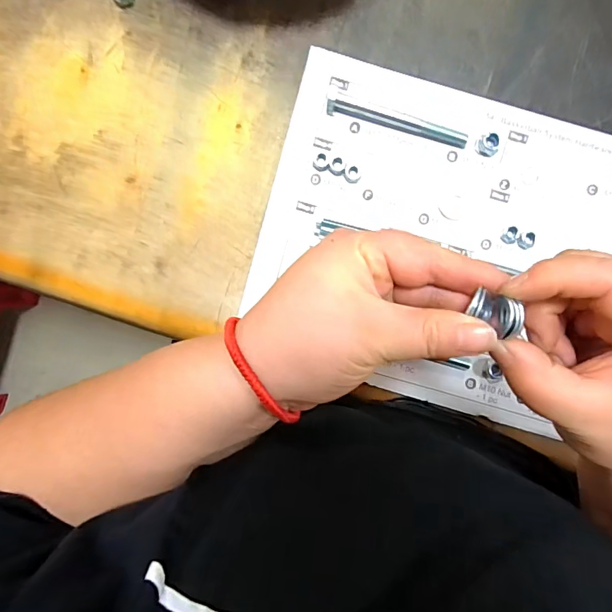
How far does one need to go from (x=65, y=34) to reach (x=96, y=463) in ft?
1.079

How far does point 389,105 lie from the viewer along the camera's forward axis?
330mm

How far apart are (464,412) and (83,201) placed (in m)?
0.351

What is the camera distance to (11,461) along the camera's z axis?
0.236m

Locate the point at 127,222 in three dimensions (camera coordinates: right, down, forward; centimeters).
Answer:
(-14.1, -6.6, 35.5)

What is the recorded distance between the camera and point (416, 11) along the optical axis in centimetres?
33.2

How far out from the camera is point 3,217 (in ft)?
1.195

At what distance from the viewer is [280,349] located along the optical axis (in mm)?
181

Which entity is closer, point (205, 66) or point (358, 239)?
point (358, 239)

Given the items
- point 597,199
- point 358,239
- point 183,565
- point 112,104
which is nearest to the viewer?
point 183,565

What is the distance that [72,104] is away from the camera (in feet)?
1.172

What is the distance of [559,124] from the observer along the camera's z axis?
32.4 cm

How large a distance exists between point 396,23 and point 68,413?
0.352 metres

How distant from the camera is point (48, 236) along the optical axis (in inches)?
14.33

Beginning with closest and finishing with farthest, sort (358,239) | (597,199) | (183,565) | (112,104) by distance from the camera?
1. (183,565)
2. (358,239)
3. (597,199)
4. (112,104)

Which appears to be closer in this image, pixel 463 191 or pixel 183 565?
pixel 183 565

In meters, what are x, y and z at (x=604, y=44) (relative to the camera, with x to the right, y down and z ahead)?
(0.233, -0.202, 0.322)

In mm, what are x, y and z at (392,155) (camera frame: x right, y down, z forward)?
(69, -116, 333)

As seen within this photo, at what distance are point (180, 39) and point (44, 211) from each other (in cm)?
17.4

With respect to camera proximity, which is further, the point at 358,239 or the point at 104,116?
the point at 104,116

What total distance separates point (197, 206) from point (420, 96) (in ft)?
0.640

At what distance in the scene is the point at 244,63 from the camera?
1.135ft

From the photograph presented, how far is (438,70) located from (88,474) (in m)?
0.362
